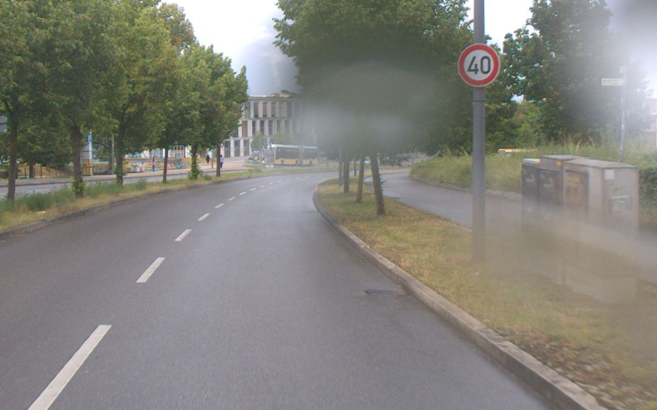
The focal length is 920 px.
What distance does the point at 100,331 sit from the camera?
26.7 ft

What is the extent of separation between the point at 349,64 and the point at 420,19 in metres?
2.20

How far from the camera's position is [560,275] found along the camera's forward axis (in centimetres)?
1113

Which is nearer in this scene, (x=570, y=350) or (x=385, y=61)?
(x=570, y=350)

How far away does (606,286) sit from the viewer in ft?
31.8

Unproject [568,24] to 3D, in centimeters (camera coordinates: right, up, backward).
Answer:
(993, 715, -3850)

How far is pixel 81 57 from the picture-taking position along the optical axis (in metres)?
22.5

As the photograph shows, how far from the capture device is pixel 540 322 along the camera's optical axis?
8441mm

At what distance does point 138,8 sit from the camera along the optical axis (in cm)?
3122

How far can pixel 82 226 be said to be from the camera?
20437mm

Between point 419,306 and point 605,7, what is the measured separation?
110ft

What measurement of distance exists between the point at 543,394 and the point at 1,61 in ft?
40.5

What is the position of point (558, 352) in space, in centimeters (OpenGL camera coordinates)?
(172, -105, -708)

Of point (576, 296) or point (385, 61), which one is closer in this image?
point (576, 296)

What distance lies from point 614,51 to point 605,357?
106ft

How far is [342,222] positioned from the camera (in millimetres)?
22235

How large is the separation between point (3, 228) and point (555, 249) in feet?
35.8

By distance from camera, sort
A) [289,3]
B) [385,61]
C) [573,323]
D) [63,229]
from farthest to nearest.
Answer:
[289,3] > [385,61] > [63,229] > [573,323]

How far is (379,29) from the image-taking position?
69.9 ft

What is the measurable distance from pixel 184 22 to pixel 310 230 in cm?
2089

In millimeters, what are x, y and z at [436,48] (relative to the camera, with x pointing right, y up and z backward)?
(2573, 3563, -21968)

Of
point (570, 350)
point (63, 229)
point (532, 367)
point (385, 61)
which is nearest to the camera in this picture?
point (532, 367)

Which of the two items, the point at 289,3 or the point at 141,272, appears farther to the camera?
the point at 289,3
